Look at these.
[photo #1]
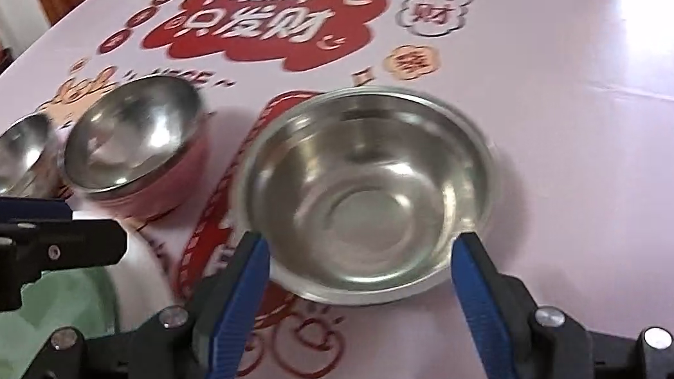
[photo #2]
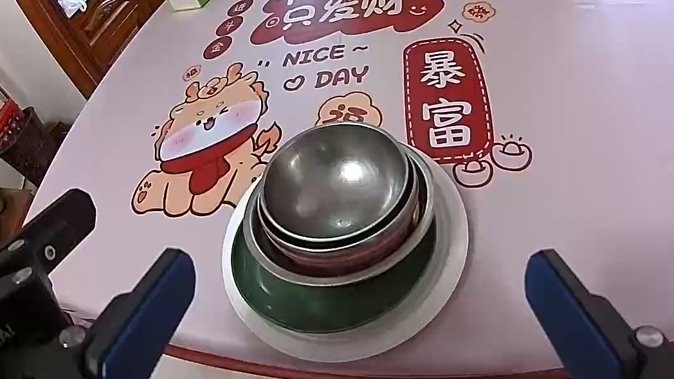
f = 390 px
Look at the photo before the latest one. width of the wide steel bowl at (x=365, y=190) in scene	145 millimeters.
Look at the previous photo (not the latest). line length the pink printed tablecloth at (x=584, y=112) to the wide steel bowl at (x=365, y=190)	202 millimeters.
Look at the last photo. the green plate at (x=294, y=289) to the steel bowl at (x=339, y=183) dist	86 millimeters.
